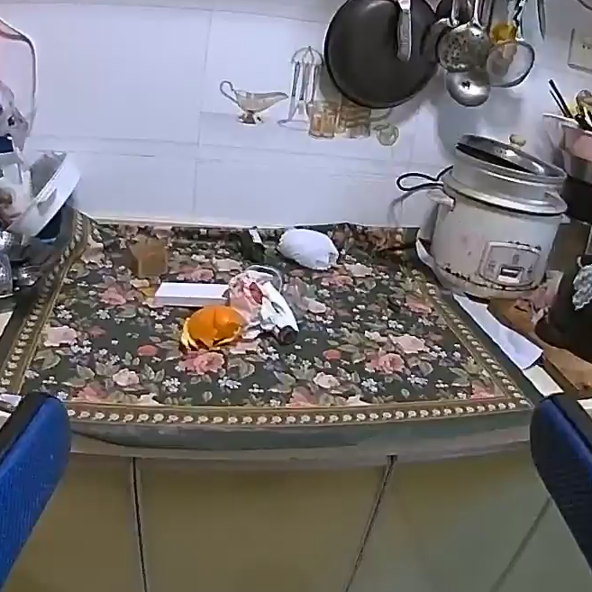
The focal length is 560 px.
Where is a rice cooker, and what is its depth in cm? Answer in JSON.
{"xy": [502, 207], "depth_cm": 92.1}
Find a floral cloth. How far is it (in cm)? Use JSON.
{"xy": [387, 350], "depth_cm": 80.5}
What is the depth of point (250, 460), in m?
0.640
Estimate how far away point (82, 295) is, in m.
0.827
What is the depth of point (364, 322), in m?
0.875
